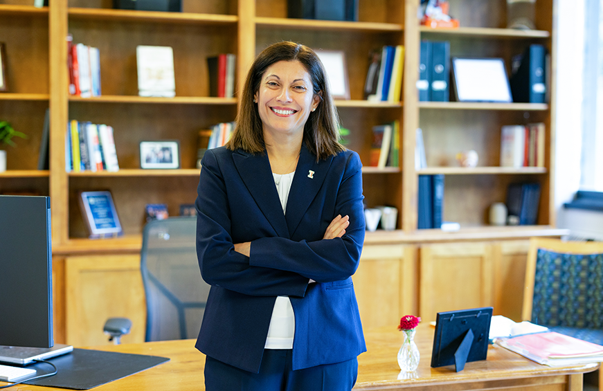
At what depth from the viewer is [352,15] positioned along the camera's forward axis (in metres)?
3.44

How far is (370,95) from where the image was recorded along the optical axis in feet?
11.9

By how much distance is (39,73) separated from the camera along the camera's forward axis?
3.30 metres

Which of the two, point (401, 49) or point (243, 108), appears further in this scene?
point (401, 49)

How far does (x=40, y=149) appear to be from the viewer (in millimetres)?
3151

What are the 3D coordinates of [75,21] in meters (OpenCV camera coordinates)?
(-1.33, -1.02, 3.29)

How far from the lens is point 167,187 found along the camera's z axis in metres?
3.52

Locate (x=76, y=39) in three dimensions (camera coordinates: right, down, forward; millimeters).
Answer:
(-1335, -924, 3327)

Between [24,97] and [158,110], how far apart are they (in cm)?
76

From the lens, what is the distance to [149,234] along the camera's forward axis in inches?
89.9

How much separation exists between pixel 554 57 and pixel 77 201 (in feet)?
10.4

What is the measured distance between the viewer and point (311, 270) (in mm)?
1421

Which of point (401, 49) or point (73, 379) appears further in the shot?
point (401, 49)

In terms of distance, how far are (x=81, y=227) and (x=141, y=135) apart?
26.0 inches

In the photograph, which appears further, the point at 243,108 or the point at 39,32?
the point at 39,32

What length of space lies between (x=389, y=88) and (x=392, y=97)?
2.6 inches

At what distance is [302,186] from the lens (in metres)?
1.52

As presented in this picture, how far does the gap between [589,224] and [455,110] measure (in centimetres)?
115

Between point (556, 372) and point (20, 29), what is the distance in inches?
127

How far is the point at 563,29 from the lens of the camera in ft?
12.6

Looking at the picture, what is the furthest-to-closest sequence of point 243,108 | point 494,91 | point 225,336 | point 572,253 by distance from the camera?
point 494,91 → point 572,253 → point 243,108 → point 225,336

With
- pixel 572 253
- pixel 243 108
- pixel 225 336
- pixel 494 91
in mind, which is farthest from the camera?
pixel 494 91

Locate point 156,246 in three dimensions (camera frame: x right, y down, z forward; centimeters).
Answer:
(-59, 21, 230)
